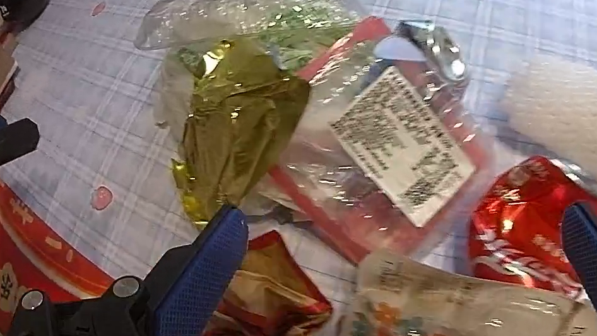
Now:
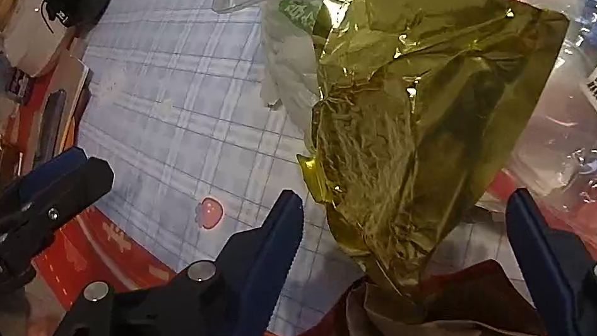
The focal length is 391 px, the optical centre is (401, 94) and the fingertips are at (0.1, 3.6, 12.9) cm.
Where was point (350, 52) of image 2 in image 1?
[210, 89]
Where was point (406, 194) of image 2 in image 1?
[223, 181]
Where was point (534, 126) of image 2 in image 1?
[302, 147]
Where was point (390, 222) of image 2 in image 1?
[215, 198]
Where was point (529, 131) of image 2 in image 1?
[298, 150]
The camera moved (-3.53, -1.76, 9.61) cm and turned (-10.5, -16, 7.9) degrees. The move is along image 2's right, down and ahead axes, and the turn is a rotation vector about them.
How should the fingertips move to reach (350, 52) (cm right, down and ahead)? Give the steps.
In image 1: (210, 89)
Lens distortion: too large to triangulate
Estimated depth ≈ 13.9 cm
Right of the camera = (x - centre x) · depth / focal length = (350 - 401) · 13.9 / 391 = -1.8 cm
Down from the camera = (y - centre y) · depth / focal length = (52 - 94) · 13.9 / 391 = -1.5 cm
Offset = (right, down, depth) - fingertips = (-1.8, -1.5, 13.9) - (0.1, 3.6, 12.9) = (-1.9, -5.1, 1.0) cm
Would the fingertips close on that exact spot? no
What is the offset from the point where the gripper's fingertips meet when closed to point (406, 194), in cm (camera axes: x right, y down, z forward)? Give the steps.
In image 1: (223, 181)
Lens distortion: too large to triangulate
Estimated depth ≈ 12.0 cm
Right of the camera = (x - centre x) · depth / focal length = (406 - 401) · 12.0 / 391 = 0.2 cm
Down from the camera = (y - centre y) · depth / focal length = (194 - 94) · 12.0 / 391 = 3.1 cm
Offset = (right, down, depth) - fingertips = (0.2, 3.1, 12.0) - (0.1, 3.6, 12.9) = (0.1, -0.5, -0.9) cm
Would the fingertips close on that exact spot? yes
